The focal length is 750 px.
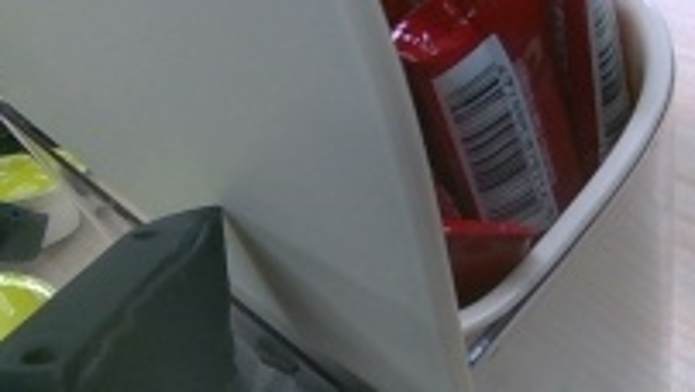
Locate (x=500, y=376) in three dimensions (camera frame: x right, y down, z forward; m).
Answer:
(0.019, 0.022, 0.090)

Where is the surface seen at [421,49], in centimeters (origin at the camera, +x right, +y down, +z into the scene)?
(1.0, -1.8, 9.4)

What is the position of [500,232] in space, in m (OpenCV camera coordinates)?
(0.019, 0.004, 0.089)

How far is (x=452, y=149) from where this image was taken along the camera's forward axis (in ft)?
0.33

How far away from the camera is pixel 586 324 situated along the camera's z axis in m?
0.11

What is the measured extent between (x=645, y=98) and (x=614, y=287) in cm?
2.9

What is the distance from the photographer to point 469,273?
92mm

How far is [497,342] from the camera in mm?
86

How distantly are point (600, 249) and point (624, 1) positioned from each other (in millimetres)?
42

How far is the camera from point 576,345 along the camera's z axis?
0.11 m

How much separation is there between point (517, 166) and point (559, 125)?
1.1 cm

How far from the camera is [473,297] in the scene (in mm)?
94

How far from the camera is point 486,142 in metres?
0.10

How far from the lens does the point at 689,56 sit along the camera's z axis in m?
0.29

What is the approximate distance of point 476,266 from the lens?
92 mm

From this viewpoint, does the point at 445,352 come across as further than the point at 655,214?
No

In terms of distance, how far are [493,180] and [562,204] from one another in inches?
0.65

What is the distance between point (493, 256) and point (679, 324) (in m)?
0.16

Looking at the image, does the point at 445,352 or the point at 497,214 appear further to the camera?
the point at 497,214
